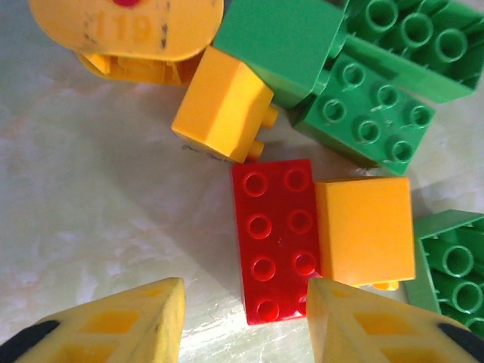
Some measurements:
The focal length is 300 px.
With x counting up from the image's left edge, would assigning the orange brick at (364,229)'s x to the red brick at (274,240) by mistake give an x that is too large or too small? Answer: too large
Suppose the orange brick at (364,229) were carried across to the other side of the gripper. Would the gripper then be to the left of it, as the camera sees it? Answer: no
